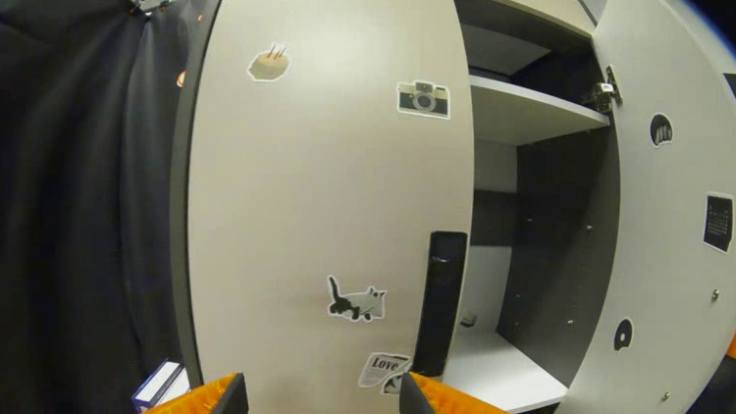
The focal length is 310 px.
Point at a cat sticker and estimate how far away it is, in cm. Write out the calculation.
Location: (353, 307)
Edge pixels: (330, 295), (383, 308)
Size in pixels = sqrt((383 - 330)^2 + (308 - 295)^2) = 55 px
Physical size ≈ 4.8 cm
Distance from the camera = focal length * physical size / size in pixels = 310 * 4.8 / 55 = 27.1 cm
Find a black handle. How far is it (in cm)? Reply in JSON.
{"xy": [446, 260], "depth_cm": 22.0}
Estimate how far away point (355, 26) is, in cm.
22.8
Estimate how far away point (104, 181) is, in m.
0.60
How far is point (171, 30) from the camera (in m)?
0.61
